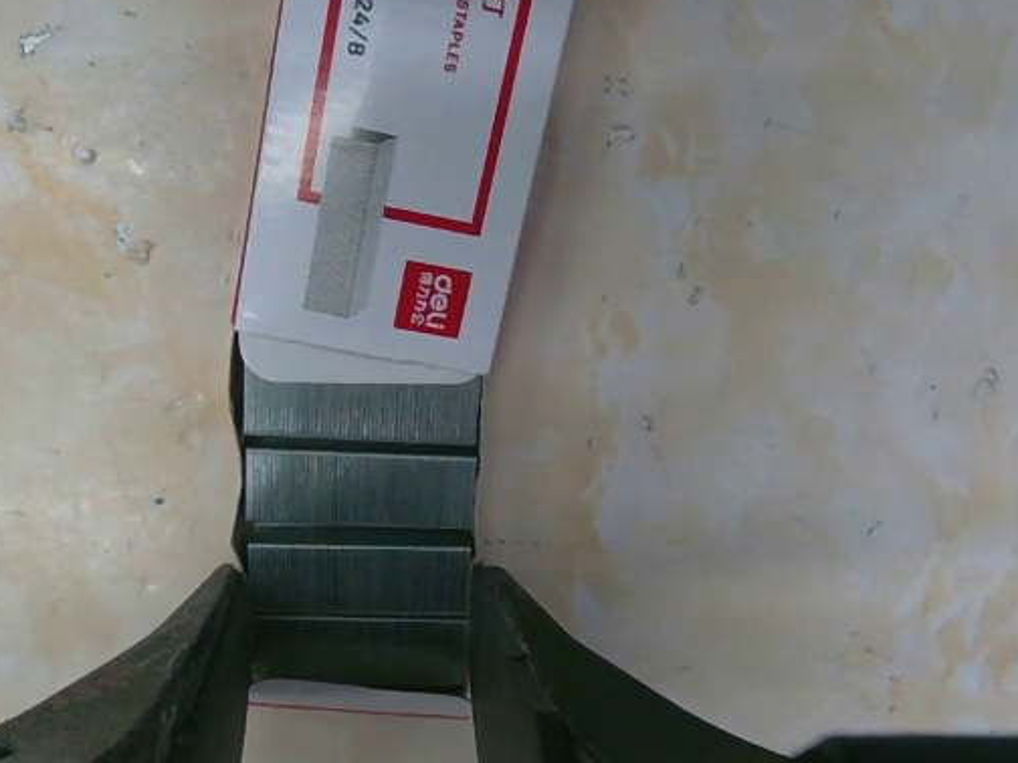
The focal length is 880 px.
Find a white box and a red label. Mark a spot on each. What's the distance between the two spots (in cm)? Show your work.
White box: at (419, 57), depth ~ 11.8 cm
Red label: at (437, 285), depth ~ 12.7 cm
Difference across the image ~ 2.9 cm
Depth difference = 12.7 - 11.8 = 0.9 cm
Total distance = sqrt(difference across the image**2 + depth difference**2) = sqrt(2.9**2 + 0.9**2) = 3.0 cm
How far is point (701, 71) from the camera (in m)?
0.131
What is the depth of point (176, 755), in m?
0.082
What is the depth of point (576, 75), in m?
0.131
